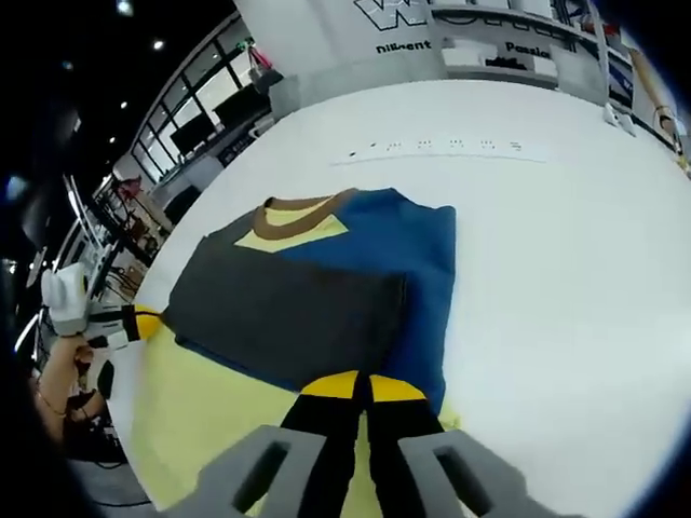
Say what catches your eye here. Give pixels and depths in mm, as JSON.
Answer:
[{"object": "template", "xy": [205, 409], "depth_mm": 134}]

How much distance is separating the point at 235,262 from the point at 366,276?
0.508 feet

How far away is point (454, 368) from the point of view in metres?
0.11

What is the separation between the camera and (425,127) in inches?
11.53

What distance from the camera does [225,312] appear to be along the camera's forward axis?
183mm

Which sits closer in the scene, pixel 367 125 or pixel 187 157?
pixel 367 125

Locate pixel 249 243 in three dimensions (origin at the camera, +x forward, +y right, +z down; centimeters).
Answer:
(23.7, -12.5, -3.0)

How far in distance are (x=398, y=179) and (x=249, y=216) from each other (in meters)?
0.20

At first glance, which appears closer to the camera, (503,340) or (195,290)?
(503,340)

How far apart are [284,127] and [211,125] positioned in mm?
2463

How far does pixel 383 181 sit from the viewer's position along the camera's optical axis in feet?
0.76

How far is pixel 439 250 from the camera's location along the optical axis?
14.9cm

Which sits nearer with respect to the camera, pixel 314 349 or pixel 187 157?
pixel 314 349

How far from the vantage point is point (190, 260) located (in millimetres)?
268

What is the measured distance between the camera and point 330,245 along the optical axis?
18.7 centimetres

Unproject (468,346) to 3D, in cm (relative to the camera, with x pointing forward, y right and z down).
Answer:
(11.5, 6.2, 4.4)

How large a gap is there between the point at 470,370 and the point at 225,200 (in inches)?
18.12

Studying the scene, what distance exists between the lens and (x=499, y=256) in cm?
14.0
